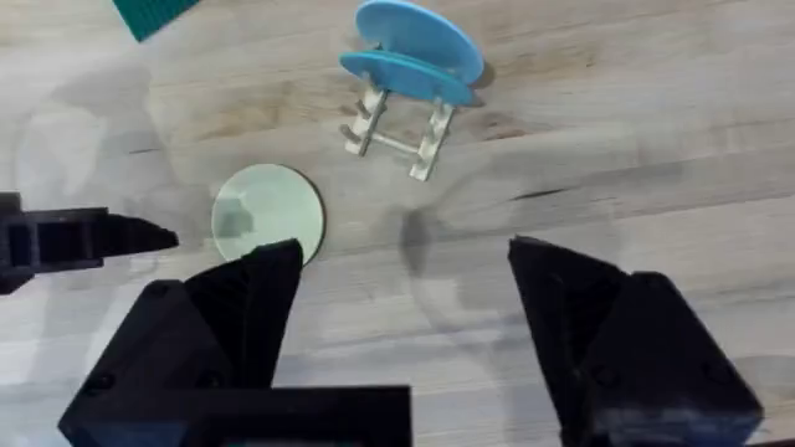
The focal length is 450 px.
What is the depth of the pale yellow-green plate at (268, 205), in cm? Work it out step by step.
True span ~ 11.5 cm
Opposite edges: (213, 210), (323, 215)
Apparent span = sqrt((323 - 213)**2 + (215 - 210)**2) = 110 px
Depth = focal length * true span / apparent span = 450 * 11.5 / 110 = 47.0 cm
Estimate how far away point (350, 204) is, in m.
0.452
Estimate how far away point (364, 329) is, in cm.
45.1
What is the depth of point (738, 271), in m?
0.414
